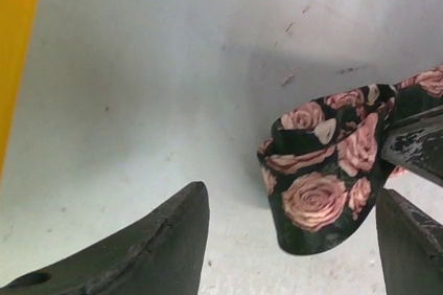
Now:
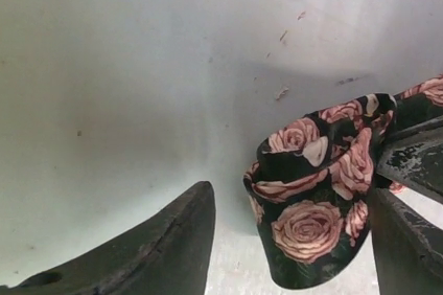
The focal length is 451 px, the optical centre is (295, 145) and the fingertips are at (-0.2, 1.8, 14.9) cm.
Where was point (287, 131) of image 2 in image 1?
[297, 113]
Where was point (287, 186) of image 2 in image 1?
[298, 159]
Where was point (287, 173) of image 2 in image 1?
[299, 148]
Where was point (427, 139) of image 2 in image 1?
[428, 125]
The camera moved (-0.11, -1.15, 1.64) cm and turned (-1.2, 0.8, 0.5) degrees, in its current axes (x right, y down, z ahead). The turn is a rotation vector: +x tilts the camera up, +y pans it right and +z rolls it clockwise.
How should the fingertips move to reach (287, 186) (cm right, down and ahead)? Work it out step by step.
Same point in image 1: (298, 159)
Lens distortion: small
Corrected for the turn = (298, 159) rotated by (1.2, -0.8, -0.5) degrees = (292, 150)
Parallax in y = 150 − 186 = -36 px
Pixels from centre = 150 − 145 = 5 px
Depth = (focal length × move down − pixels from centre × move ahead) ÷ parallax = (451 × (-1.15) − 5 × 1.64) ÷ (-36) = (-518.65 − 8.2) ÷ (-36) = -526.85 ÷ (-36) = 14.6 cm
Right of the camera = (x − centre x) × depth ÷ focal length = (287 − 295) × 14.6 ÷ 451 = -0.3 cm
Down from the camera = (y − centre y) × depth ÷ focal length = (186 − 145) × 14.6 ÷ 451 = 1.3 cm
From the fingertips = (right, down, depth) − fingertips = (-0.3, 1.3, 14.6) − (-0.2, 1.8, 14.9) = (-0.1, -0.5, -0.3) cm
Would the fingertips close on that exact spot? yes
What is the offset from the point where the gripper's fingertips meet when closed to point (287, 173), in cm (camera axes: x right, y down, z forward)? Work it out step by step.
Same point in image 1: (299, 148)
Lens distortion: small
Corrected for the turn = (299, 148) rotated by (1.2, -0.8, -0.5) degrees = (293, 139)
Parallax in y = 139 − 173 = -34 px
Pixels from centre = 139 − 145 = -6 px
Depth = (focal length × move down − pixels from centre × move ahead) ÷ parallax = (451 × (-1.15) − (-6) × 1.64) ÷ (-34) = (-518.65 − (-9.84)) ÷ (-34) = -508.81 ÷ (-34) = 15.0 cm
Right of the camera = (x − centre x) × depth ÷ focal length = (287 − 295) × 15.0 ÷ 451 = -0.3 cm
Down from the camera = (y − centre y) × depth ÷ focal length = (173 − 145) × 15.0 ÷ 451 = 0.9 cm
From the fingertips = (right, down, depth) − fingertips = (-0.3, 0.9, 15.0) − (-0.2, 1.8, 14.9) = (-0.1, -0.9, 0.1) cm
Would the fingertips close on that exact spot? maybe
